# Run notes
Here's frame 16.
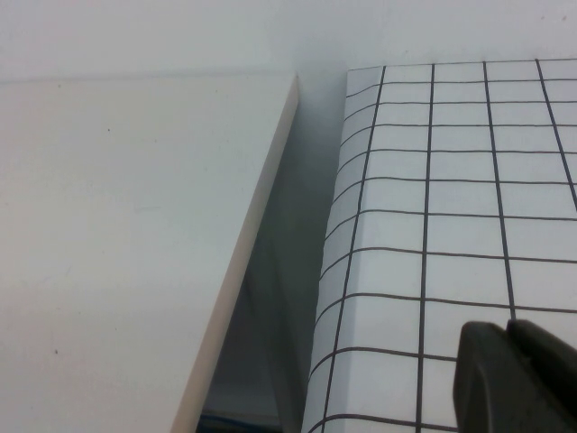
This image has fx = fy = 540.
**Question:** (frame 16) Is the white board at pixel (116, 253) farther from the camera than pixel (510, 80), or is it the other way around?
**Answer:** pixel (510, 80)

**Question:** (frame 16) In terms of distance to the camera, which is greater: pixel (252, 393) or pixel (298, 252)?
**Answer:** Pixel (252, 393) is further.

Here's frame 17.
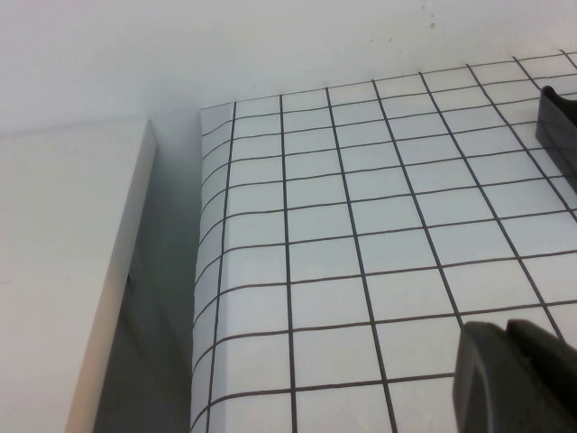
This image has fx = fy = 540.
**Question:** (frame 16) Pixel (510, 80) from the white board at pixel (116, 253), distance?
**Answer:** Best guess: 0.428 metres.

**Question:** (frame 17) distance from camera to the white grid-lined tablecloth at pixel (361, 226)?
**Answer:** Approximately 0.434 metres.

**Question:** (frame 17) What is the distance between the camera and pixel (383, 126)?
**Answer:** I'd say 0.553 metres.

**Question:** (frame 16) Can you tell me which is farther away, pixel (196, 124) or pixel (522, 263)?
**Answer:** Looks like pixel (196, 124).

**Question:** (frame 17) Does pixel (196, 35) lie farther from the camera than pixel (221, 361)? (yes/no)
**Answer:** Yes

